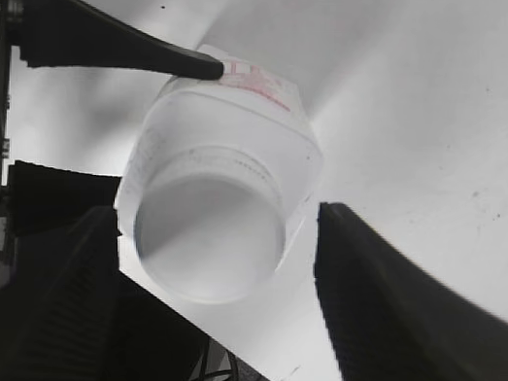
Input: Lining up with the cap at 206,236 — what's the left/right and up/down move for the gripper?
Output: Move 0.3 centimetres left and 0.4 centimetres up to align with the cap at 206,236.
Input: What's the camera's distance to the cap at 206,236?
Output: It's about 11.7 centimetres away.
